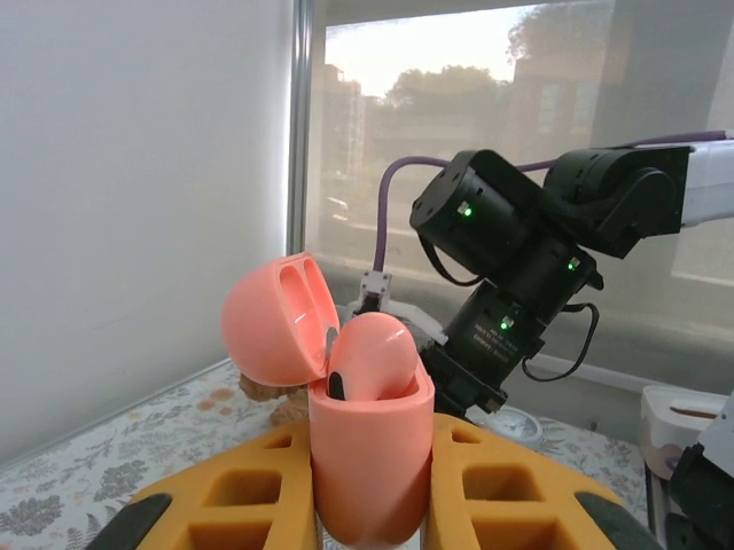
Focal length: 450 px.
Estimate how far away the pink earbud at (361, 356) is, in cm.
7.7
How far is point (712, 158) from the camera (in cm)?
29.2
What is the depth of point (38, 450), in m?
0.599
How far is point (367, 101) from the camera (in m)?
0.918
